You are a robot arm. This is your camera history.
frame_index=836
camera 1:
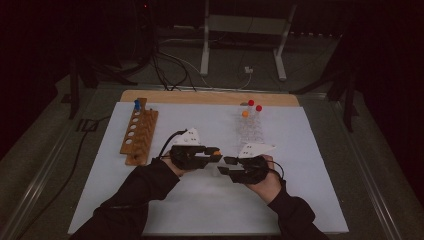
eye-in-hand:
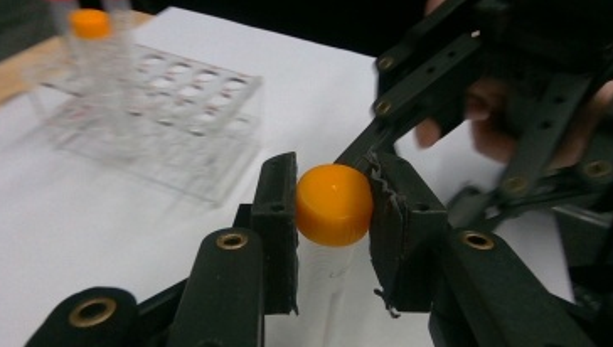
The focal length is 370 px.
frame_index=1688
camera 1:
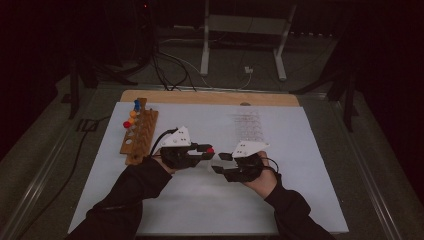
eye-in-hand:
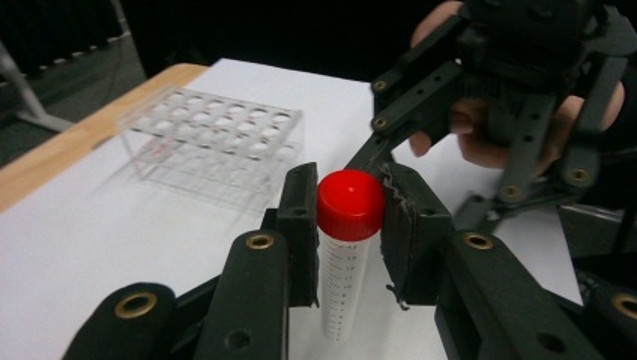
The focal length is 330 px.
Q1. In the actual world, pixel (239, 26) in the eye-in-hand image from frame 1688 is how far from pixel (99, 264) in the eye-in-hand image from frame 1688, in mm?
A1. 1122 millimeters

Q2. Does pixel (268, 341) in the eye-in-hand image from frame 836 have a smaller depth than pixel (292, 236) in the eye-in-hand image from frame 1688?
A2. no

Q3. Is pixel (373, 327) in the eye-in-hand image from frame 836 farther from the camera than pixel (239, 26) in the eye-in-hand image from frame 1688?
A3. no

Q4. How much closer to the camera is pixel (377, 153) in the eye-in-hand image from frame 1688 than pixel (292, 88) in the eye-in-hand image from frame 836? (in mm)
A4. 250 millimeters

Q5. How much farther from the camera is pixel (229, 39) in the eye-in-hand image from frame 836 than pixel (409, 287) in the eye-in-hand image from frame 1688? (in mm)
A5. 393 millimeters

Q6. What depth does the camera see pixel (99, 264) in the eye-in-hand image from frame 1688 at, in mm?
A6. 265 millimeters

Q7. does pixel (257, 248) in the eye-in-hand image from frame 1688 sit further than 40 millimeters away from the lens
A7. yes

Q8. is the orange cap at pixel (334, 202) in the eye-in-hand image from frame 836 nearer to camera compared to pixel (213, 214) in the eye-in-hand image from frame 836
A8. yes

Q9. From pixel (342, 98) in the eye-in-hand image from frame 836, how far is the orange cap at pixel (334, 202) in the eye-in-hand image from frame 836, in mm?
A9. 324 millimeters

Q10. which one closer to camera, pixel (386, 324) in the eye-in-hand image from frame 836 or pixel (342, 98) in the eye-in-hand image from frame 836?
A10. pixel (386, 324) in the eye-in-hand image from frame 836

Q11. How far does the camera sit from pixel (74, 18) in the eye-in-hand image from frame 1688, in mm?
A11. 1929 millimeters

